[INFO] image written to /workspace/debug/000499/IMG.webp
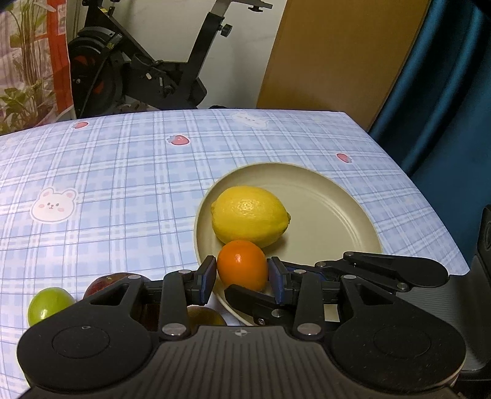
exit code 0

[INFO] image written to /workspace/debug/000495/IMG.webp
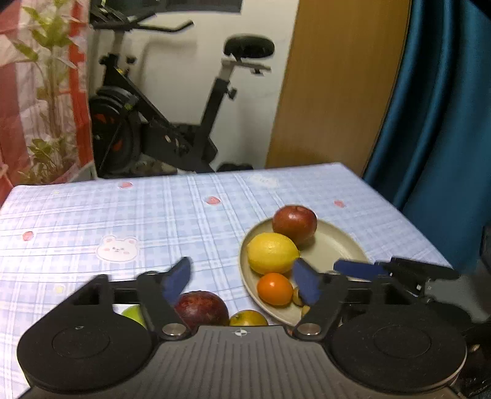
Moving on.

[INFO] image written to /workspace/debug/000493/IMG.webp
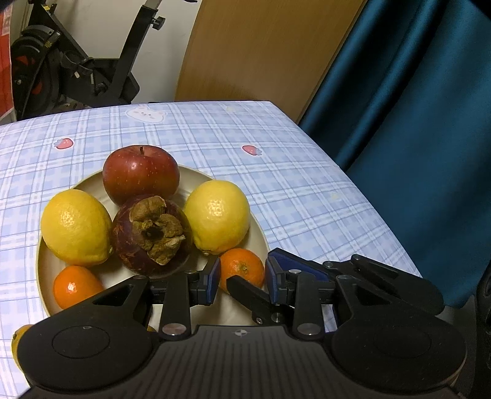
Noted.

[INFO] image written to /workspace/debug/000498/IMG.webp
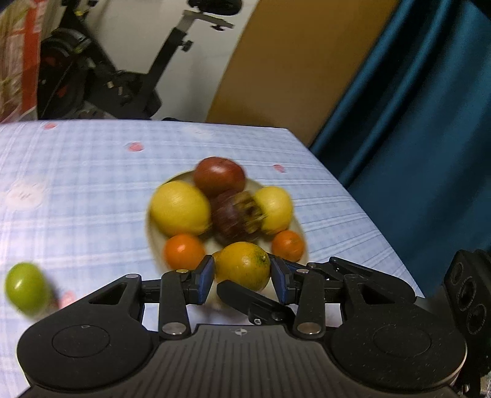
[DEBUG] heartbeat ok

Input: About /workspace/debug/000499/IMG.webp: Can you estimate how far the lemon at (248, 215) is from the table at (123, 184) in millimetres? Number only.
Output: 152
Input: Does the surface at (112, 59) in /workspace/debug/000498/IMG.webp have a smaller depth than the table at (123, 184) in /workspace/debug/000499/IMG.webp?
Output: No.
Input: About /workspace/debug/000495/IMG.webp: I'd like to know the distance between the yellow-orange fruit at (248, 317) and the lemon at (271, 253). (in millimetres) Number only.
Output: 87
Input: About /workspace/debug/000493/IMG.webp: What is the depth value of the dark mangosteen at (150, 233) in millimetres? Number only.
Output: 126
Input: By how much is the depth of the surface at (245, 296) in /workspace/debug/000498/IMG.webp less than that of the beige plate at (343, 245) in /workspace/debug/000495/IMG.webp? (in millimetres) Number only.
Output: 224
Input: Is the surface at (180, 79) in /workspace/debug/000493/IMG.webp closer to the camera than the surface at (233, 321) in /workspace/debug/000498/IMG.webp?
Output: No.
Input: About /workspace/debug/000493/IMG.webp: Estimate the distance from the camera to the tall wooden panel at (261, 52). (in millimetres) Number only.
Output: 415
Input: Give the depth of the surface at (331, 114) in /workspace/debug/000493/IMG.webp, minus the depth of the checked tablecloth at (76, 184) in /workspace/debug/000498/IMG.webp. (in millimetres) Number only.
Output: 276
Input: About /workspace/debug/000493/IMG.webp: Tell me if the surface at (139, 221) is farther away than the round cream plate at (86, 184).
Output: No.
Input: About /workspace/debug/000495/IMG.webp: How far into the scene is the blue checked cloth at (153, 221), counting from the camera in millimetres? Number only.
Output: 338
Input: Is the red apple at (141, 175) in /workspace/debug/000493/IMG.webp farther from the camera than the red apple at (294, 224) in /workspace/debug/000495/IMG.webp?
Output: No.
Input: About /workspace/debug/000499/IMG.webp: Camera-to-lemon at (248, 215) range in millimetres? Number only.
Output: 184
